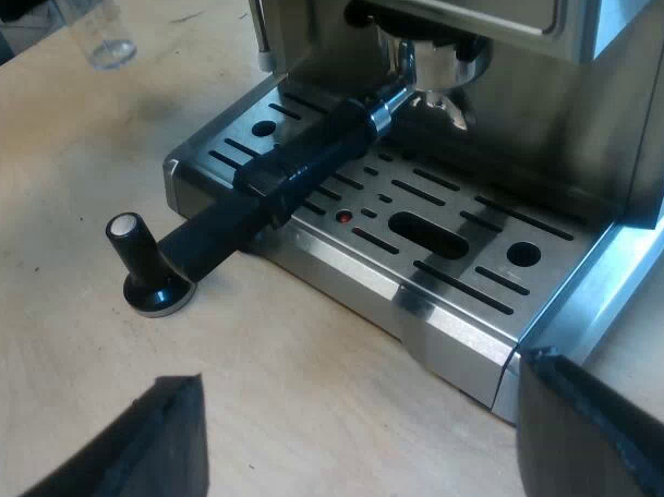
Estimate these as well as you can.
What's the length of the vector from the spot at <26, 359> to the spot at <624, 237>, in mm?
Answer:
roughly 397 millimeters
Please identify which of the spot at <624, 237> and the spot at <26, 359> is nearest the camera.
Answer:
Pretty sure it's the spot at <624, 237>.
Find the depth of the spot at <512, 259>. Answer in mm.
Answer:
About 388 millimeters from the camera.
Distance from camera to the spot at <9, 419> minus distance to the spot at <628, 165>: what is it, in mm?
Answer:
68 millimeters behind.
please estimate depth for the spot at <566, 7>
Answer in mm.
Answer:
Approximately 200 millimeters.
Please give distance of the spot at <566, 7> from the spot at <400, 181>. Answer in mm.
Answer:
roughly 241 millimeters
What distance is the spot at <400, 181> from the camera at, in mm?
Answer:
Roughly 438 millimeters.
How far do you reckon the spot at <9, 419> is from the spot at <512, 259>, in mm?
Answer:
Somewhere around 335 millimeters.
